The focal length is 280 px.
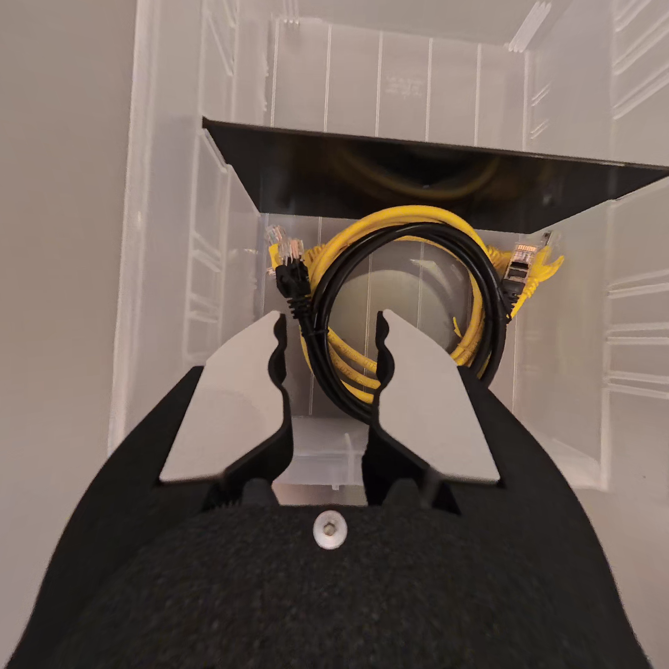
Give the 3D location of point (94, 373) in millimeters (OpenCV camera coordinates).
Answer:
(-149, 24, 175)

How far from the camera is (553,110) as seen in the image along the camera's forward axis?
0.180 meters

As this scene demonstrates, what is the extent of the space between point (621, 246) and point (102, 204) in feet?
0.961

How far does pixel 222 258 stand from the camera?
137mm

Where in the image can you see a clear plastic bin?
(162, 252)

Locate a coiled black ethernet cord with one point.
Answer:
(408, 232)

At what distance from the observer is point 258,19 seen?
0.547 ft

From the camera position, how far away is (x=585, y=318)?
154mm

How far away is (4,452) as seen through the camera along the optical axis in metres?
0.170

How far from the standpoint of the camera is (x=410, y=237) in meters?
0.173

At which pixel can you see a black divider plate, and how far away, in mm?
[398, 169], 132 mm

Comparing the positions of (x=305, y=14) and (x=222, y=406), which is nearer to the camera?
(x=222, y=406)

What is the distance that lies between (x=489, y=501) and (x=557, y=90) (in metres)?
0.249

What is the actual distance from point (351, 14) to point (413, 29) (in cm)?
4.3

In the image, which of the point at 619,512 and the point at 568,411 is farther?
the point at 619,512

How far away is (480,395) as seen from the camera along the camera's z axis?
0.081 m

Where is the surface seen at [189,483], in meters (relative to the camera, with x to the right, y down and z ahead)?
(-0.031, 0.032, 0.060)

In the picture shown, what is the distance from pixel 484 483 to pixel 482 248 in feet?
0.438

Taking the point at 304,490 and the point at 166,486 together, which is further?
the point at 304,490

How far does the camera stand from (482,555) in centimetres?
4.6
